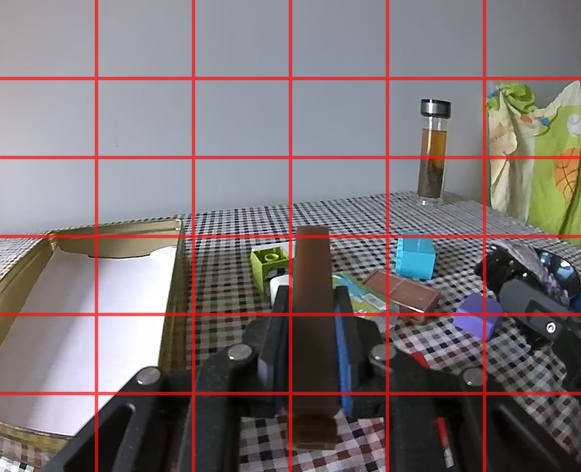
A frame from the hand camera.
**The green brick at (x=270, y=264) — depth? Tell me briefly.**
Looks like 26.4 centimeters.

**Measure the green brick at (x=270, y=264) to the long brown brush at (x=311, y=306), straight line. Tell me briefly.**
Straight line: 15.9 centimeters.

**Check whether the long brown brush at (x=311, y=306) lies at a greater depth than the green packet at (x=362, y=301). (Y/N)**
N

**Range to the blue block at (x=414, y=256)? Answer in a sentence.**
Its depth is about 29.9 centimeters.

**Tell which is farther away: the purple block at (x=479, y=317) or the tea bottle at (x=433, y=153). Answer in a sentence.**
My answer is the tea bottle.

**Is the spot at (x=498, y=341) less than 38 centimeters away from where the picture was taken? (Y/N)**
Y

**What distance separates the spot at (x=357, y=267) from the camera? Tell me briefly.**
Somewhere near 33.5 centimeters.

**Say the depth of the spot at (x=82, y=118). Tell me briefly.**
Around 41.1 centimeters.

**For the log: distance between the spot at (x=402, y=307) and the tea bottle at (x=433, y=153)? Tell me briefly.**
Just about 40.9 centimeters.

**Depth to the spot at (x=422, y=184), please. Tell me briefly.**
Around 55.9 centimeters.

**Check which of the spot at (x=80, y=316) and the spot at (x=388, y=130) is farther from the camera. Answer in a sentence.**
That's the spot at (x=388, y=130).

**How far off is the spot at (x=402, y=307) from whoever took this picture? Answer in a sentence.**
The spot at (x=402, y=307) sits about 23.9 centimeters away.

